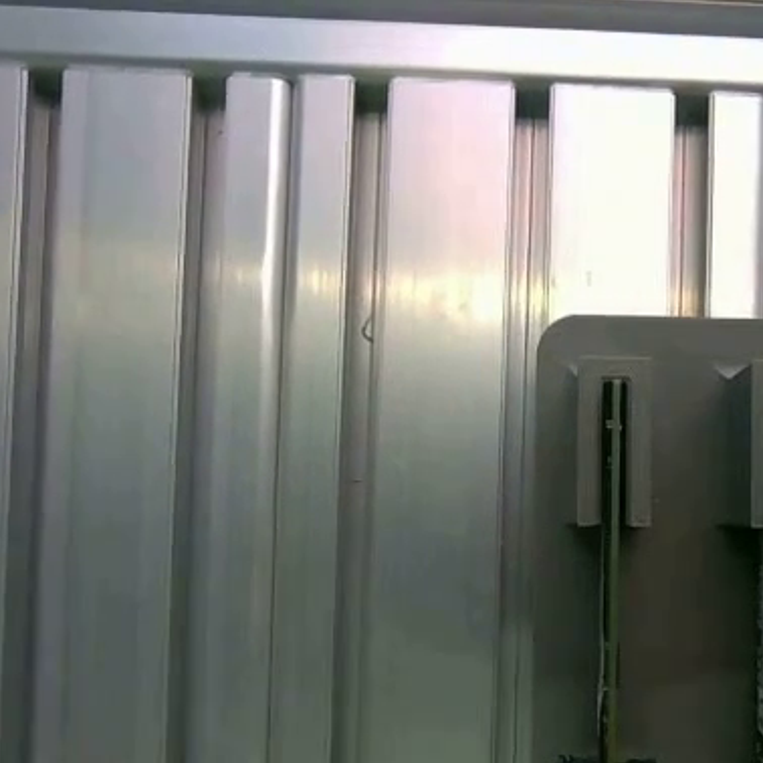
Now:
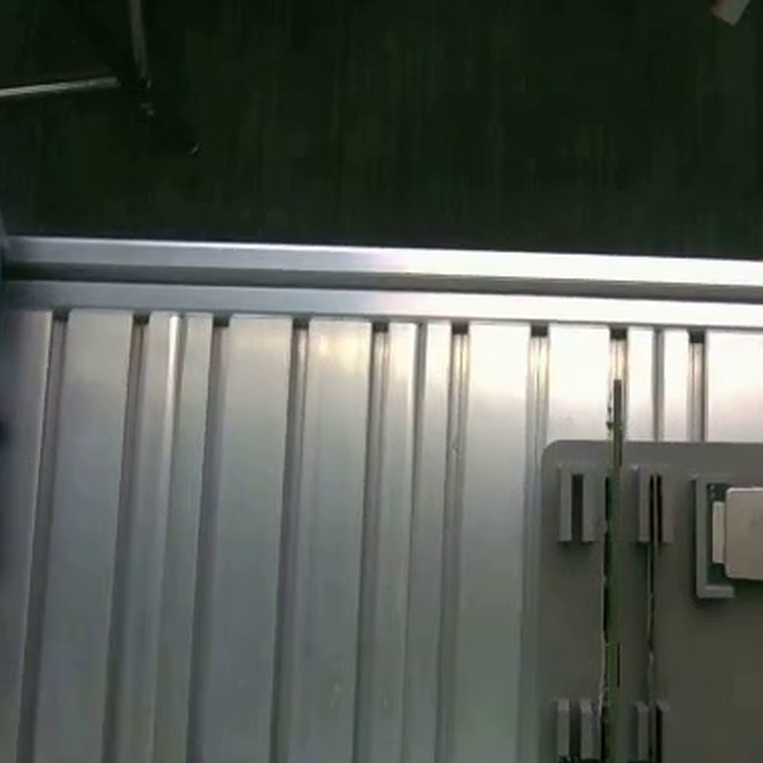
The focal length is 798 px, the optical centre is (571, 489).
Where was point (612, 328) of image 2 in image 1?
[680, 92]
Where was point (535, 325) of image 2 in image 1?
[525, 87]
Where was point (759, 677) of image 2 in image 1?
out of view
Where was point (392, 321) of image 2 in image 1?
[235, 75]
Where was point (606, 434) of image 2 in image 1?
[665, 306]
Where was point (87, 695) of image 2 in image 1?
out of view
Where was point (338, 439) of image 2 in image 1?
[123, 312]
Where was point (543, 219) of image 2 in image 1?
hidden
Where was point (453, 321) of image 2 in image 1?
[358, 76]
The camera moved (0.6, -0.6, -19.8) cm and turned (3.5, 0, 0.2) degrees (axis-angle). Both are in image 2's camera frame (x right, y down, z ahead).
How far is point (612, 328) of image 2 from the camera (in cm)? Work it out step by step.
Same point in image 1: (680, 92)
Lens distortion: small
Corrected for the turn = (680, 92) rotated by (-3.5, 0, -0.2) degrees = (676, 151)
Shift in y = 151 - 328 = -177 px
Pixels from centre = 151 - 489 = -338 px
Depth = (focal length · move down - pixels from centre · move ahead) / shift = (798 · (-0.6) - (-338) · (-19.8)) / (-177) = (-478.8 - 6692.4) / (-177) = -7171.2 / (-177) = 40.5 cm
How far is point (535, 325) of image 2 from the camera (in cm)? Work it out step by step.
Same point in image 1: (525, 87)
Lens distortion: small
Corrected for the turn = (525, 87) rotated by (-3.5, 0, -0.2) degrees = (525, 147)
Shift in y = 147 - 325 = -178 px
Pixels from centre = 147 - 489 = -342 px
Depth = (focal length · move down - pixels from centre · move ahead) / shift = (798 · (-0.6) - (-342) · (-19.8)) / (-178) = (-478.8 - 6771.6) / (-178) = -7250.4 / (-178) = 40.7 cm
